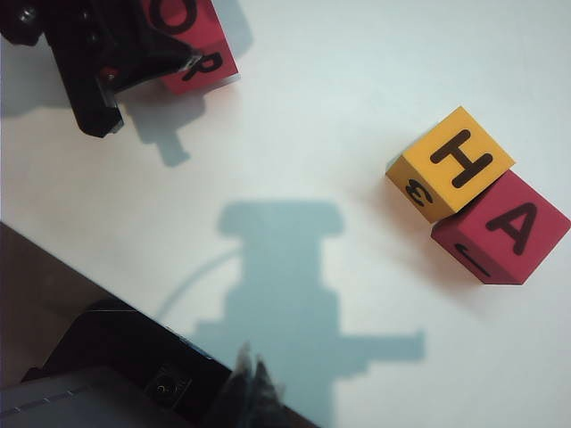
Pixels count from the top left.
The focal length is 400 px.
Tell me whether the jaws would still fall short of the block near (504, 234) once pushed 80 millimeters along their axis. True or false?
True

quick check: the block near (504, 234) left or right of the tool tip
right

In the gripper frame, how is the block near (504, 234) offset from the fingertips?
Right by 135 millimeters, down by 58 millimeters and forward by 144 millimeters

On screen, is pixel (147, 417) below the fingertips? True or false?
True

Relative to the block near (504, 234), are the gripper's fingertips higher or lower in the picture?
Lower

